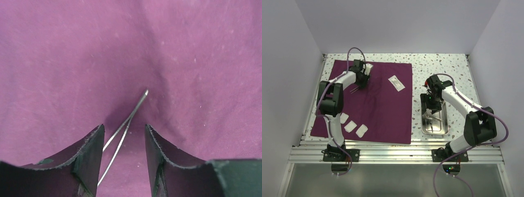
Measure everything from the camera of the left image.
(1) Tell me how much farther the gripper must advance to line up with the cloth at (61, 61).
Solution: Approx. 0.040m
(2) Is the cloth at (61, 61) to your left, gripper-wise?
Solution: Yep
